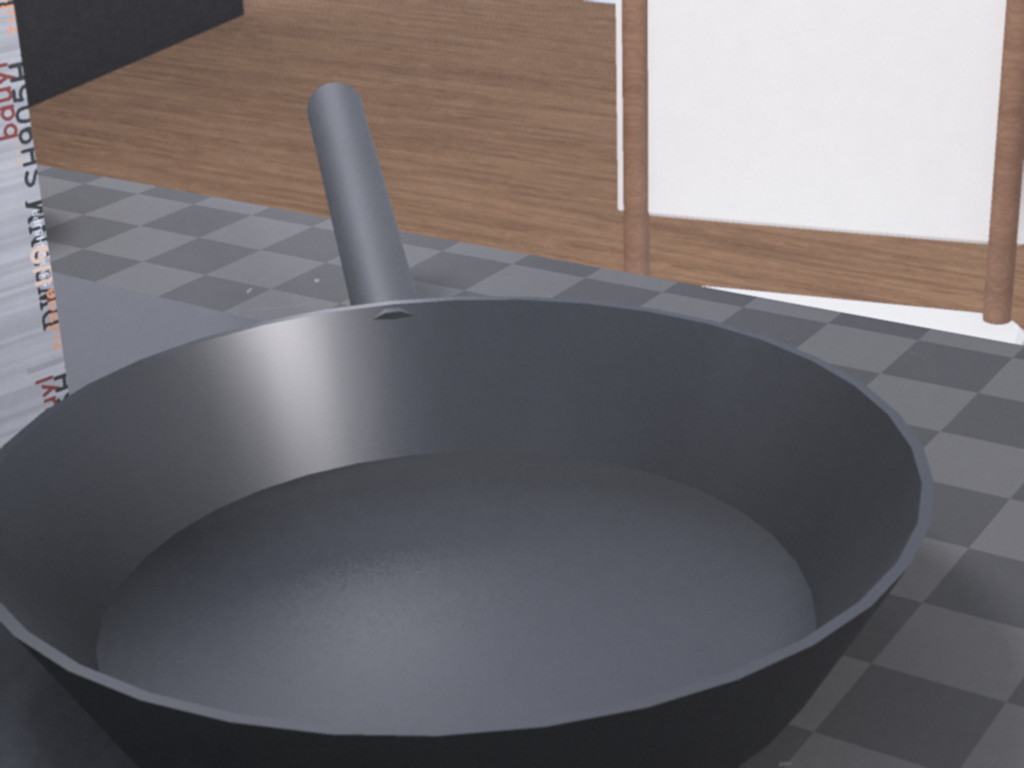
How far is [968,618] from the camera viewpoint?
0.471 meters

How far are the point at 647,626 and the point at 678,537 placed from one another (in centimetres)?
4.9

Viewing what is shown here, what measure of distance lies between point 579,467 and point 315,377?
0.085 meters

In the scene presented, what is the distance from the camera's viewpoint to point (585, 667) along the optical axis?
0.446 m

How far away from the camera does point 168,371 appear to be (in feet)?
1.748

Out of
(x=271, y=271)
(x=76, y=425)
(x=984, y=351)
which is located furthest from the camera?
(x=271, y=271)

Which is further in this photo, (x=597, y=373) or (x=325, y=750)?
(x=597, y=373)

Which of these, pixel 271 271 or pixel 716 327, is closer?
pixel 716 327

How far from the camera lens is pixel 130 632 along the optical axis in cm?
46.9

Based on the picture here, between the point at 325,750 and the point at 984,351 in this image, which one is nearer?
the point at 325,750

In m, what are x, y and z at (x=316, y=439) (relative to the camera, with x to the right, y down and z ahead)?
(-0.060, 0.017, 0.553)

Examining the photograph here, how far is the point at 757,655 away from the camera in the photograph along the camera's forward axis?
17.67 inches

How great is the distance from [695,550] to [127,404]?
0.167 meters

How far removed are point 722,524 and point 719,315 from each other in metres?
0.175

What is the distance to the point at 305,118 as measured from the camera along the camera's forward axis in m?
4.422

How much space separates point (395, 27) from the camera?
5334mm

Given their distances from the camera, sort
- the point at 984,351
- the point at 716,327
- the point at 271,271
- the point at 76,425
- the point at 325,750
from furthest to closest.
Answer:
the point at 271,271 > the point at 984,351 > the point at 716,327 > the point at 76,425 > the point at 325,750

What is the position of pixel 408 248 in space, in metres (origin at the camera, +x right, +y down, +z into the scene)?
(-0.043, -0.056, 0.755)

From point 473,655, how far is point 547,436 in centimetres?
11.9

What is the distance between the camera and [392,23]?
5386 millimetres

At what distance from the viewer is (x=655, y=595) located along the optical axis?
47.7 cm

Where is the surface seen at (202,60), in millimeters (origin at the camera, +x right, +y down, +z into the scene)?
(-856, -895, 5027)

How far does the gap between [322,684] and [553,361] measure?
0.154 m
